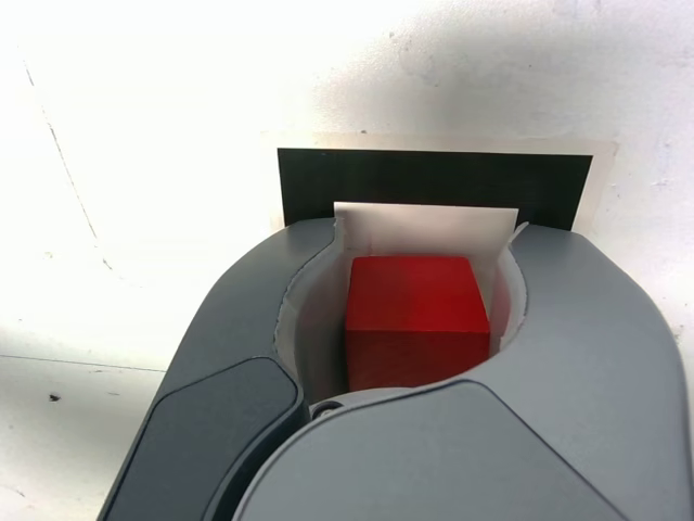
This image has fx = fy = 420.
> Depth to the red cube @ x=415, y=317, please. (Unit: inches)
The red cube @ x=415, y=317 sits about 4.7 inches away.
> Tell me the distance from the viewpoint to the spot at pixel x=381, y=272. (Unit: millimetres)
Roughly 137 millimetres.
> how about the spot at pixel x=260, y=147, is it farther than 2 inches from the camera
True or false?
True.
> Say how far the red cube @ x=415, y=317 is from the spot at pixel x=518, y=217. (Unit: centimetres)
Approximately 5.2 centimetres.
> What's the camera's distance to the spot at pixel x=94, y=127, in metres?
I'd estimate 0.142 metres.
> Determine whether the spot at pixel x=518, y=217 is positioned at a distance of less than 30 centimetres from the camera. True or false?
True.
